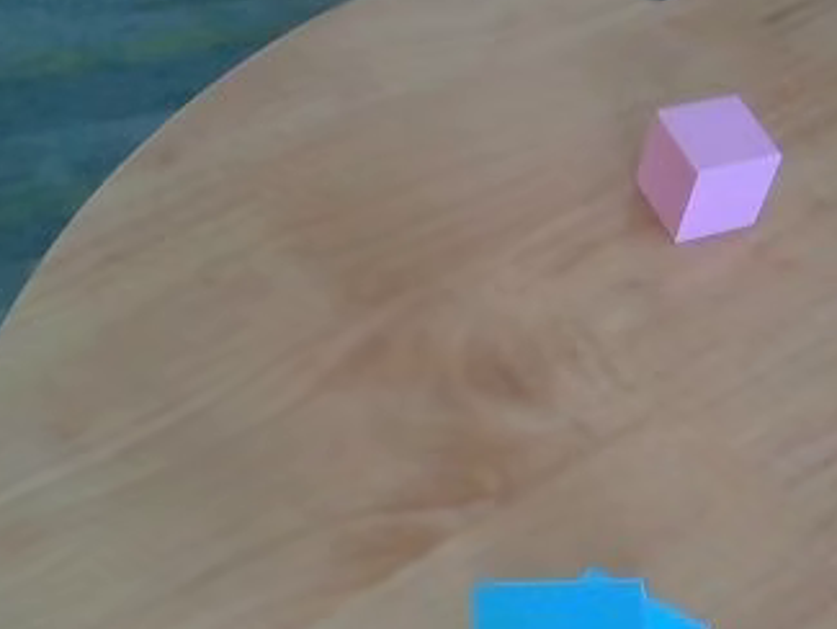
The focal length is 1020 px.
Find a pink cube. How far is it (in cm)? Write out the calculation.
Location: (709, 166)
Opposite edges: (641, 183), (778, 150)
Span in pixels = sqrt((778 - 641)**2 + (183 - 150)**2) = 141 px
True span ~ 4.5 cm
Depth = focal length * true span / span in pixels = 1020 * 4.5 / 141 = 32.6 cm
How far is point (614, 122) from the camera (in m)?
0.36
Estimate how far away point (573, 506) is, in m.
0.27
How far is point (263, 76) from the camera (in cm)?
35.7
